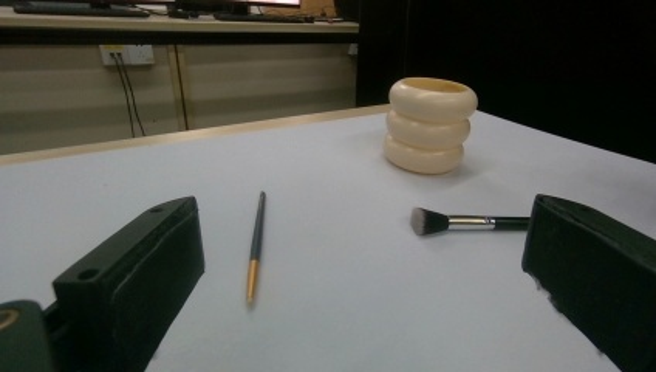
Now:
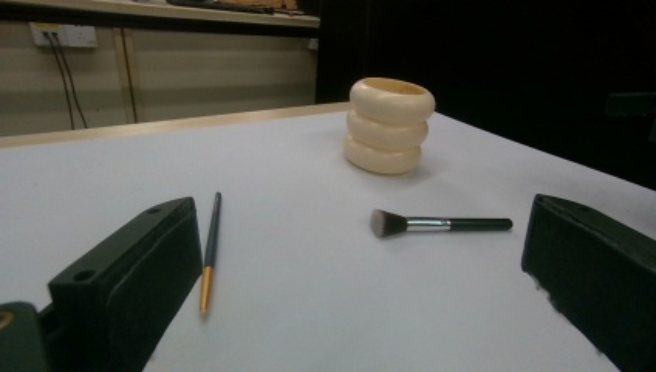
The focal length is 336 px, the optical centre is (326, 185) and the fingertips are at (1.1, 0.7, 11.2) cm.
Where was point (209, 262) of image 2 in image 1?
[254, 256]
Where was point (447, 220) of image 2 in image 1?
[492, 219]
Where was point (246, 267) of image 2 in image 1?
[289, 261]
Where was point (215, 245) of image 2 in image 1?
[260, 241]
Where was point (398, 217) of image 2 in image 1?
[439, 216]
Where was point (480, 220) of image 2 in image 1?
[527, 219]
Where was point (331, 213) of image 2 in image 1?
[372, 211]
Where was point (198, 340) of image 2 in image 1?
[245, 326]
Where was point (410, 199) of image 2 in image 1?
[453, 198]
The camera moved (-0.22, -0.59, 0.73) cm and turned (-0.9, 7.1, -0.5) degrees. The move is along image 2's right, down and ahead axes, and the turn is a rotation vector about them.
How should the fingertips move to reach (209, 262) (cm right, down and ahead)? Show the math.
Match in image 1: (254, 256)
Lens distortion: small
Without the rotation = (254, 256) rotated by (0.9, -7.1, 0.5) degrees = (209, 252)
Disparity in y = 252 - 262 = -10 px
Pixels from centre = 252 - 185 = 67 px
Depth = (focal length * move down - pixels from centre * move ahead) / disparity = (336 * (-0.59) - 67 * 0.73) / (-10) = (-198.24 - 48.91) / (-10) = -247.15 / (-10) = 24.7 cm
Right of the camera = (x - centre x) * depth / focal length = (209 - 326) * 24.7 / 336 = -8.6 cm
Down from the camera = (y - centre y) * depth / focal length = (262 - 185) * 24.7 / 336 = 5.7 cm
From the fingertips = (right, down, depth) - fingertips = (-8.6, 5.7, 24.7) - (1.1, 0.7, 11.2) = (-9.7, 5.0, 13.5) cm
Between the fingers? no
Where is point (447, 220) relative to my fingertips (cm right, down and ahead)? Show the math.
Match in image 1: (492, 219)
Lens distortion: small
Without the rotation = (492, 219) rotated by (0.9, -7.1, 0.5) degrees = (442, 213)
Disparity in y = 213 - 220 = -7 px, too small to triangulate
Depth by eye ~ 31.6 cm
Right of the camera = (x - centre x) * depth / focal length = (447 - 326) * 31.6 / 336 = 11.4 cm
Down from the camera = (y - centre y) * depth / focal length = (220 - 185) * 31.6 / 336 = 3.3 cm
From the fingertips = (right, down, depth) - fingertips = (11.4, 3.3, 31.6) - (1.1, 0.7, 11.2) = (10.3, 2.6, 20.4) cm
Between the fingers? no
